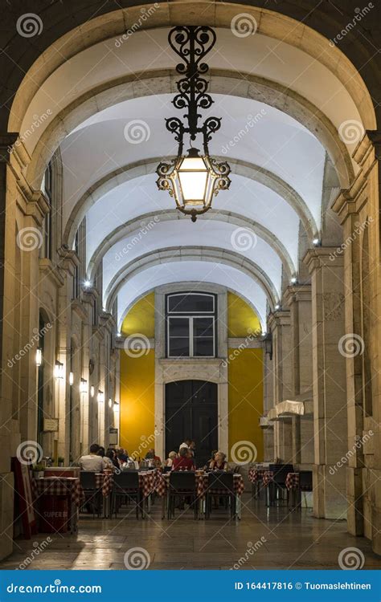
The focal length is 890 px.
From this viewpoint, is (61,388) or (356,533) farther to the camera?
(61,388)

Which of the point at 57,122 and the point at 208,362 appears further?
the point at 208,362

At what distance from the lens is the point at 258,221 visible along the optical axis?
21.5m

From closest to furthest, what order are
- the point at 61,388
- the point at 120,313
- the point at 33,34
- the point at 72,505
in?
1. the point at 33,34
2. the point at 72,505
3. the point at 61,388
4. the point at 120,313

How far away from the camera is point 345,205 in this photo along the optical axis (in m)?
12.0

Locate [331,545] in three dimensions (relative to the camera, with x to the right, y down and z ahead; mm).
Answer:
(1676, 2908, 10539)

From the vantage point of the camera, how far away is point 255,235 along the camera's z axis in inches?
946

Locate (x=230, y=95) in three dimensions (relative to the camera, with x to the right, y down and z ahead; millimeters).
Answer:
(647, -3341, 14430)

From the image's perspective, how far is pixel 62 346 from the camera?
1742cm

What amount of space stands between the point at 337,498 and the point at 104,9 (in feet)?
28.2

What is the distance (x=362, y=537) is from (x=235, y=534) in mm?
1691

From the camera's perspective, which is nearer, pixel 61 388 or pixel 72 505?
pixel 72 505

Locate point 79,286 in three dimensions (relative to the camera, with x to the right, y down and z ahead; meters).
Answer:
(-2.58, -0.35, 20.58)

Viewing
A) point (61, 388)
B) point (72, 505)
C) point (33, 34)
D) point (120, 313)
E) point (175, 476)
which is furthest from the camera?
point (120, 313)

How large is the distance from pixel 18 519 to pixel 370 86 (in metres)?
6.62

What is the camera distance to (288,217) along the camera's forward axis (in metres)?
20.3

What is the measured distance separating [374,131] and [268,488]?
36.3 feet

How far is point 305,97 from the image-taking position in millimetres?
12789

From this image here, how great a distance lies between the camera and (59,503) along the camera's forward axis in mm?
11930

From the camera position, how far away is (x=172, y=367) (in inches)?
1277

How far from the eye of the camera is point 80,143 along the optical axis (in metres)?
16.7

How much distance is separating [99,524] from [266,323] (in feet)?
58.9

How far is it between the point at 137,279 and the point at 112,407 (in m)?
4.49
